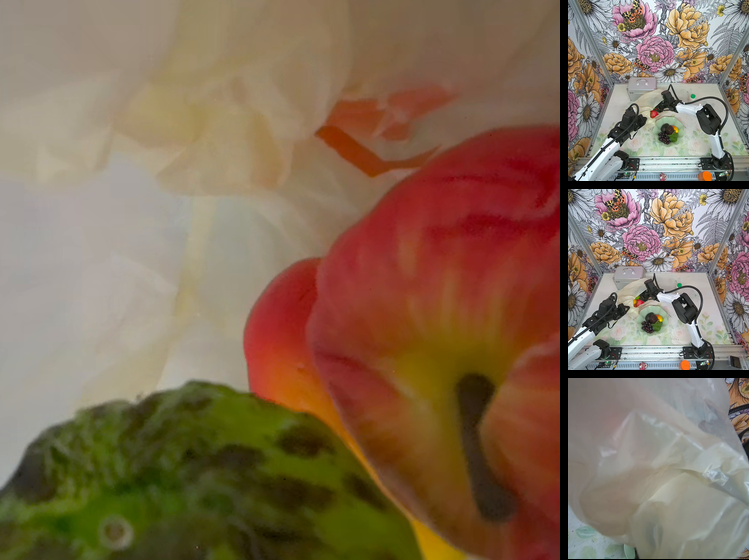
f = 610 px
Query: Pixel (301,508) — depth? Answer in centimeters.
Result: Estimated at 7.2 centimetres.
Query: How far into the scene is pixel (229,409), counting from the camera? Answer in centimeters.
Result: About 8.3 centimetres.
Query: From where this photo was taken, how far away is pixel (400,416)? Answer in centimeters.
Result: That's 9.9 centimetres.
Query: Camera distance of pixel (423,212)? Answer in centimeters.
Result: It's about 9.4 centimetres away.
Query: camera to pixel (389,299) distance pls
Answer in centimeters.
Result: Around 9.6 centimetres.
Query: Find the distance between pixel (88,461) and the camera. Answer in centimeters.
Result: Close to 7.5 centimetres.
